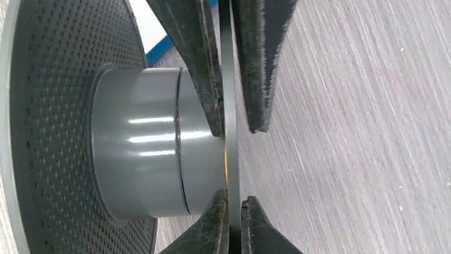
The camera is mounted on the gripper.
Moving straight along its axis, the tool tip reaches the level of the dark perforated spool after 2 inches.
With respect to the fingers, the dark perforated spool is located on the left.
